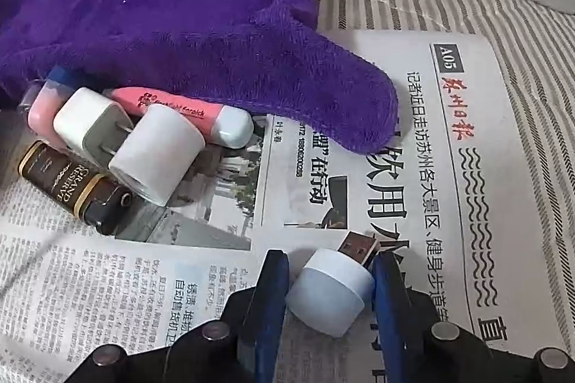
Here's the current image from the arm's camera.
Query: In image pixel coordinates, with x growing rightward, does the dark brown tube seen at (77, 190) have a smaller x value than the small white USB night light seen at (332, 291)?
Result: yes
Query: If the dark brown tube seen at (77, 190) started tipping sideways toward the small white USB night light seen at (332, 291), which side of the dark brown tube seen at (77, 190), left or right as the camera sees it, would need a brace?
Result: right
